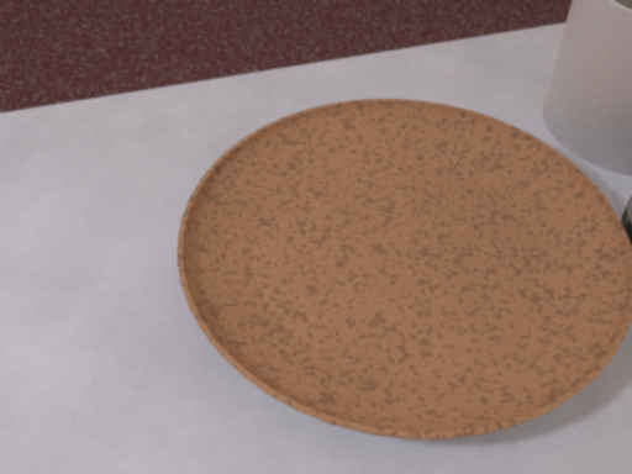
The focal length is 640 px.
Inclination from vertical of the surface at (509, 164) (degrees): 70
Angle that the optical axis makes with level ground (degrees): 47
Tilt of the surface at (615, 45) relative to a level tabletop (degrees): 89
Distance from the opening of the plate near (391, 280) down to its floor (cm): 1.5
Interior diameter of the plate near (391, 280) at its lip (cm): 19.2
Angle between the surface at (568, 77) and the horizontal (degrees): 89
